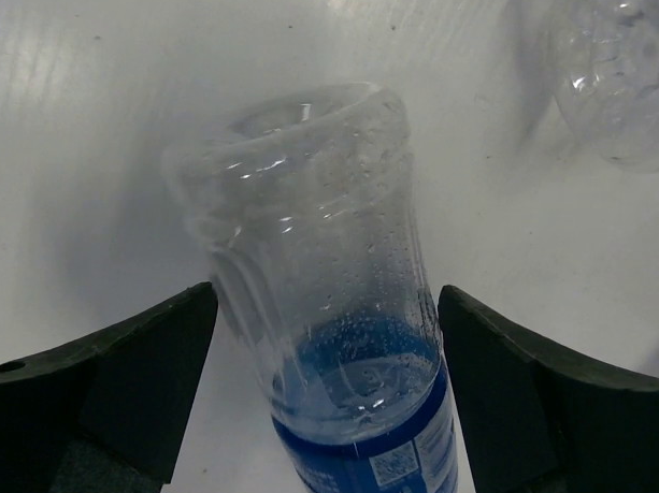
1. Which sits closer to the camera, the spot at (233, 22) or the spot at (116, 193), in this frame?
spot at (233, 22)
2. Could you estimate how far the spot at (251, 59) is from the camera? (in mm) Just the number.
130
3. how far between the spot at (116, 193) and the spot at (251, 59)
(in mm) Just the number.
65
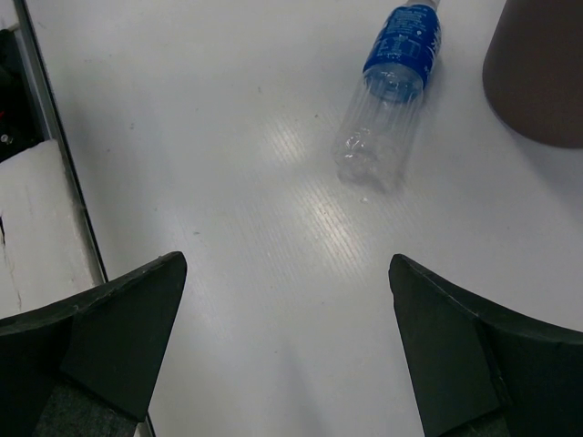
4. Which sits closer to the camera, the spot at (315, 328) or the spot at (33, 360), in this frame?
spot at (33, 360)
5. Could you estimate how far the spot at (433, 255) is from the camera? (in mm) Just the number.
330
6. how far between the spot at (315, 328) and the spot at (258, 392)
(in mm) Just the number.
79
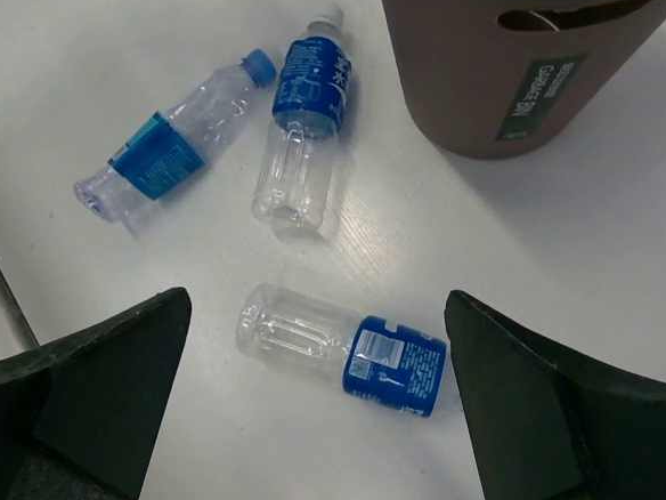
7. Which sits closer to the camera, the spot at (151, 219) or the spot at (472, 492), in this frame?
spot at (472, 492)
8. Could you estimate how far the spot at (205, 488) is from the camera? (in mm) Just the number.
405
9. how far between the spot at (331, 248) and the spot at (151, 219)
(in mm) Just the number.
192
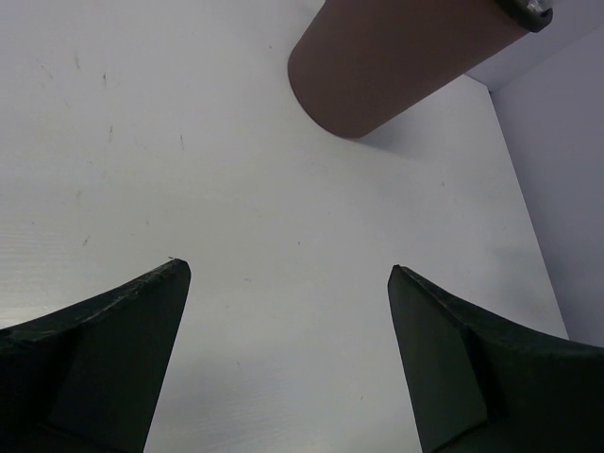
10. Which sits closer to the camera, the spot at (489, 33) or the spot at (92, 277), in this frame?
spot at (92, 277)
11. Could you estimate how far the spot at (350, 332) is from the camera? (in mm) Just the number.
412
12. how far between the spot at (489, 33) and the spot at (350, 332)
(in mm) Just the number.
325
